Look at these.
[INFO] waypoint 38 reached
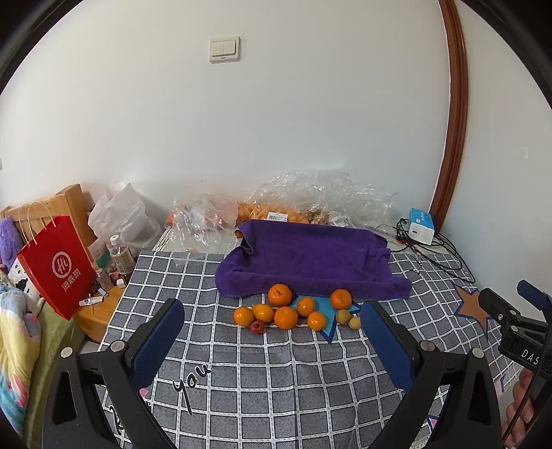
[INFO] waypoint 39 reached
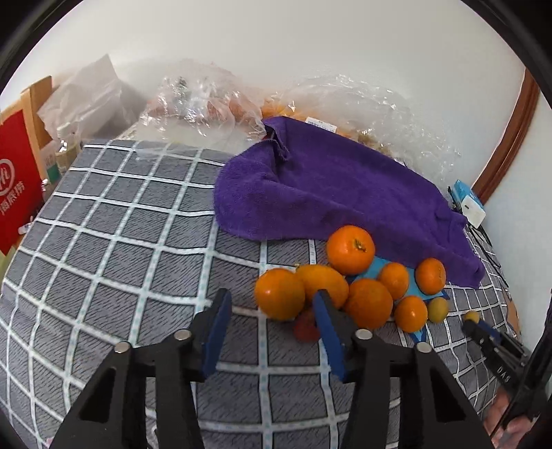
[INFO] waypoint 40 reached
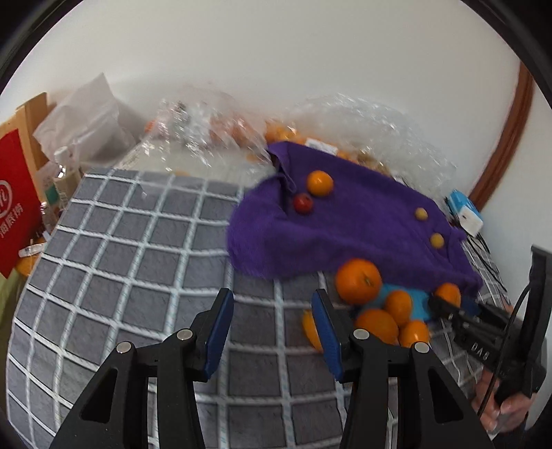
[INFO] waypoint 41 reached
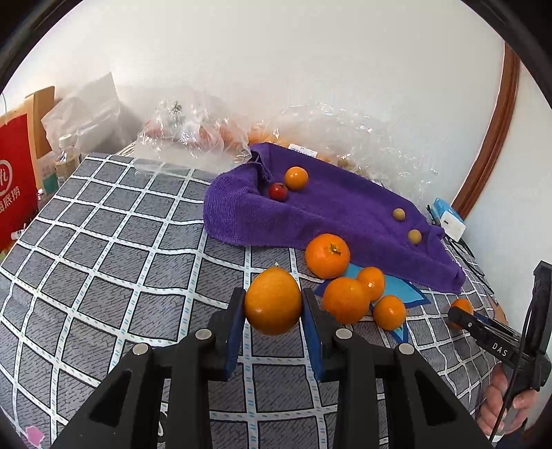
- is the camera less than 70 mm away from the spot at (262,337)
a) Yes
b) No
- b)
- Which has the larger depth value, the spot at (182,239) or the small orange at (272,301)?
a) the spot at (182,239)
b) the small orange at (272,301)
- a)
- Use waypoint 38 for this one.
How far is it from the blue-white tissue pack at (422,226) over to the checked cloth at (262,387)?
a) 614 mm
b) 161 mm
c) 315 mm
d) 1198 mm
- a)
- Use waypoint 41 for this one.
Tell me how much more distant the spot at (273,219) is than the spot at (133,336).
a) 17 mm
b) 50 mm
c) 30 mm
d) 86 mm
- d)
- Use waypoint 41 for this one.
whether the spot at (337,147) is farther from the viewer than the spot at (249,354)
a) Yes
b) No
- a)
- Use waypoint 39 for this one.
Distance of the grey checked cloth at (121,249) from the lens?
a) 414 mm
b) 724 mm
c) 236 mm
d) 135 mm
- d)
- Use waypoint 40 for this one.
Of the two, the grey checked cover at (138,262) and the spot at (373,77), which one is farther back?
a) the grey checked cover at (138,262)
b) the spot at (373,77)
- b)
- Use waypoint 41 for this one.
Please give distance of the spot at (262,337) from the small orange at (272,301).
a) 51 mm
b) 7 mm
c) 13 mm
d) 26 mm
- a)
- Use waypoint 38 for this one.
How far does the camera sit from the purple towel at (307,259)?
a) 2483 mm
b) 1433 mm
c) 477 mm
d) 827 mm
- c)
